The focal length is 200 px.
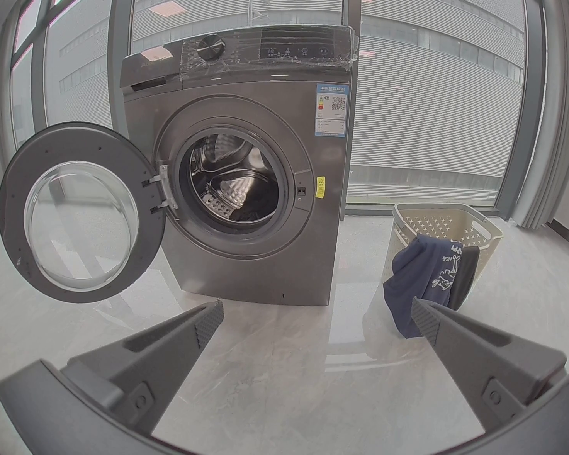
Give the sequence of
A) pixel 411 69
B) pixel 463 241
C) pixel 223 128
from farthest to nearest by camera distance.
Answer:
pixel 411 69, pixel 463 241, pixel 223 128

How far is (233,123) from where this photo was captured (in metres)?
0.419

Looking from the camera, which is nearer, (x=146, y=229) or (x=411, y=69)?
(x=146, y=229)

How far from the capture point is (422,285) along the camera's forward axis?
46.8 cm

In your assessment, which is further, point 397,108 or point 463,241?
point 397,108

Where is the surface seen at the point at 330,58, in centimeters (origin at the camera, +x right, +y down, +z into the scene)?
(8.1, -32.6, 29.8)

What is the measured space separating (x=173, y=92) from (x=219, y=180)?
18.07 inches

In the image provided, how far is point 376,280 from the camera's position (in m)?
0.811

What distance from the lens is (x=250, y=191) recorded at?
83.2cm

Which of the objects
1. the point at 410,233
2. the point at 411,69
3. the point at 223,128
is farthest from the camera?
the point at 411,69

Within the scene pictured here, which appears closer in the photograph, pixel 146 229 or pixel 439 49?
pixel 146 229

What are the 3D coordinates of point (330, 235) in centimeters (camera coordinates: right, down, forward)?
(12.5, 2.4, 53.7)

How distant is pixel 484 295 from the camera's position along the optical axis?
0.620 m

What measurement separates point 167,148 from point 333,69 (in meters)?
0.448

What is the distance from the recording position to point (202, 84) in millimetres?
367

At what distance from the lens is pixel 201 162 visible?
2.598ft

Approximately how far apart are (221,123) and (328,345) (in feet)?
2.327

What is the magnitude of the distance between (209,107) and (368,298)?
32.47 inches

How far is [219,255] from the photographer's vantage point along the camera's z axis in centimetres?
63.6

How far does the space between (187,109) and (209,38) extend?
16.8 centimetres

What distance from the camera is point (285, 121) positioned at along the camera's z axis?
0.393 m

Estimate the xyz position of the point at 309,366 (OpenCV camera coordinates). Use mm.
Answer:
(64, 428, 553)

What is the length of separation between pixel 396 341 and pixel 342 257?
0.470 meters
